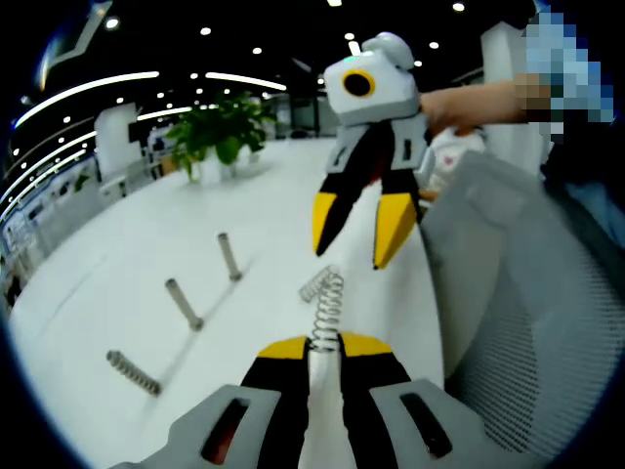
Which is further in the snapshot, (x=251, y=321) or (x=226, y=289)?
(x=226, y=289)

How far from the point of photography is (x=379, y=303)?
190mm

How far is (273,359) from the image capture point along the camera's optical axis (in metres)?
0.076

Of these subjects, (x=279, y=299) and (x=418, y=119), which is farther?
(x=279, y=299)

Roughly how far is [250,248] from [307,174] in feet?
1.284

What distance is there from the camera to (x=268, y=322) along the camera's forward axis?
175 millimetres

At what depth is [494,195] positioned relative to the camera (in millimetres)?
179

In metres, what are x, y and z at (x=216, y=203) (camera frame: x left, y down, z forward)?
(0.238, -0.083, 0.437)

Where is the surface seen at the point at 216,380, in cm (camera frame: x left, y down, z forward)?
(8.1, 11.2, 12.2)

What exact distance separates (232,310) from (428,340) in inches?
7.34

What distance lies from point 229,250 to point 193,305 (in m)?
0.075

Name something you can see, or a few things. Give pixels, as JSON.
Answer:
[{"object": "spring", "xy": [329, 303]}]

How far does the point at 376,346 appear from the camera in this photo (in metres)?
0.085

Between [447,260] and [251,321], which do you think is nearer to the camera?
[251,321]

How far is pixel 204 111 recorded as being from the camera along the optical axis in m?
0.448

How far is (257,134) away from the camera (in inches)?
23.88

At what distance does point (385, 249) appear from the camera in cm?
12.0
